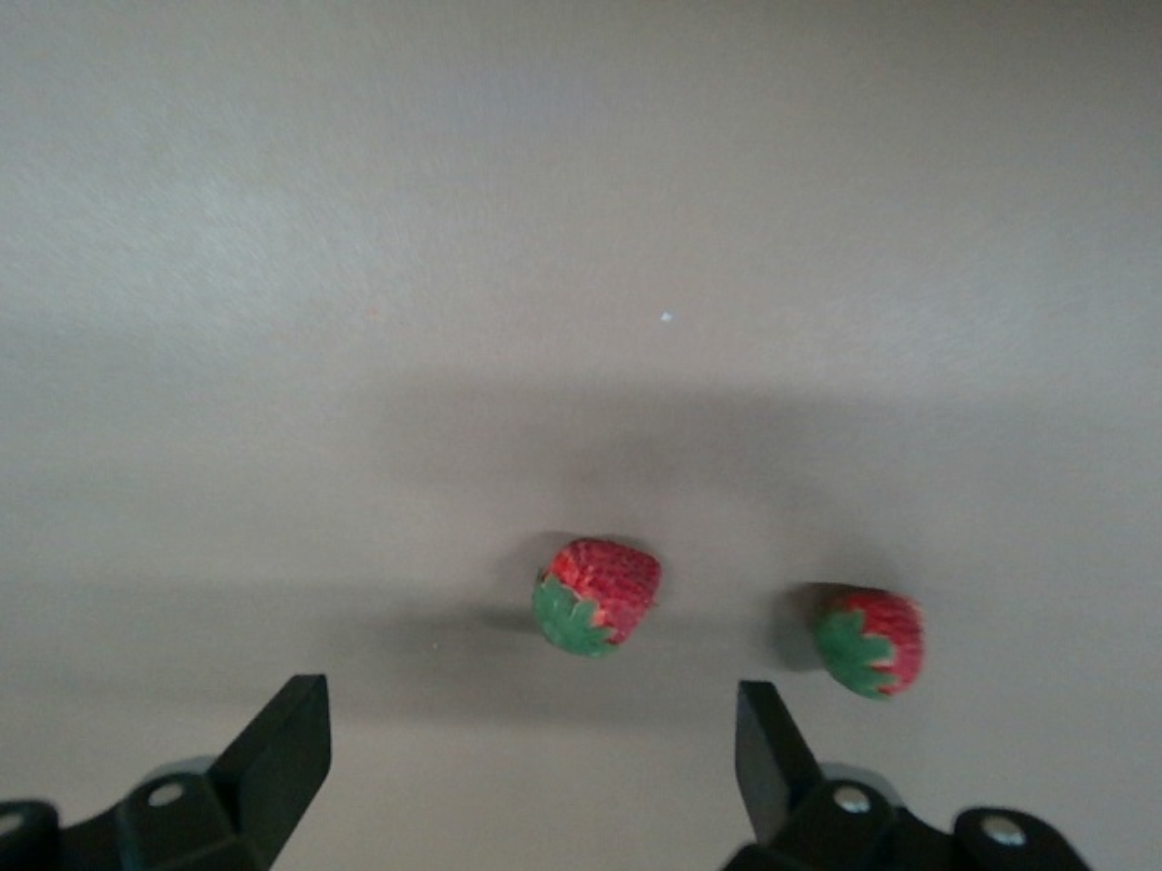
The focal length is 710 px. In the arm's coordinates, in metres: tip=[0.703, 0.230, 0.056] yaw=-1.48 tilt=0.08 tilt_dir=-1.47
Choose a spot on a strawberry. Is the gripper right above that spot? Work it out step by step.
Strawberry: at (594, 590)
Spot straight below the gripper: (534, 611)
Gap right in the image ≈ 0.016 m
Gap up in the image ≈ 0.017 m
Image right, in the arm's axes = (cos(yaw), sin(yaw)) = (cos(-1.48), sin(-1.48)) = (0.091, -0.996)
Image up, in the arm's axes = (-sin(yaw), cos(yaw)) = (0.996, 0.091)
Move = gap right * image right + gap up * image up = 0.016 * (0.091, -0.996) + 0.017 * (0.996, 0.091) = (0.018, -0.014) m
Goal = tip + move = (0.703, 0.230) + (0.018, -0.014) = (0.721, 0.216) m
Length of the move = sqrt(0.018^2 + (-0.014)^2) = 0.023 m
Lined up (within 0.02 m)? 0.023 >= 0.02, so no
